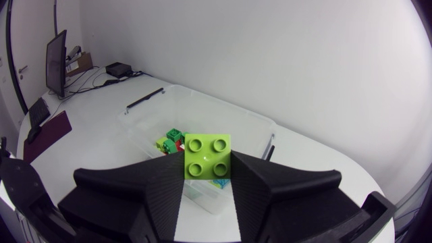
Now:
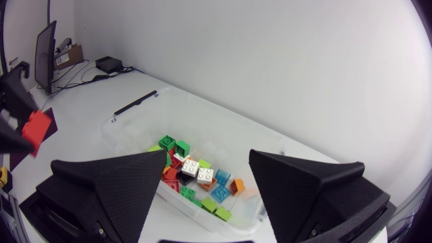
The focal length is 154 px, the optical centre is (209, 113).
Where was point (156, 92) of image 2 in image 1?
[163, 89]
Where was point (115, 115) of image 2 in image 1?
[127, 108]
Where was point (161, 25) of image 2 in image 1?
[166, 30]
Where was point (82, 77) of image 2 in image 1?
[93, 82]
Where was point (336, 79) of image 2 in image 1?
[330, 70]
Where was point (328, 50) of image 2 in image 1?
[320, 43]
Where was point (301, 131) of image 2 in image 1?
[301, 123]
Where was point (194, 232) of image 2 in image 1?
[197, 214]
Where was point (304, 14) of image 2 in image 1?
[294, 11]
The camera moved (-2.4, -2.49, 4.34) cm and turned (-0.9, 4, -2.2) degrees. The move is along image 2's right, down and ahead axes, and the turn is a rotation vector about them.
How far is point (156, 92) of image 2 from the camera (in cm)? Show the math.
In image 1: (163, 89)
Lens distortion: small
Without the rotation = (163, 89) rotated by (0.9, -4, 2.2) degrees = (152, 84)
Shift in y = 84 − 92 = -8 px, too small to triangulate
Depth ≈ 30.9 cm
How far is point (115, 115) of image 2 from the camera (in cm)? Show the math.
In image 1: (127, 108)
Lens distortion: too large to triangulate
Depth ≈ 23.9 cm
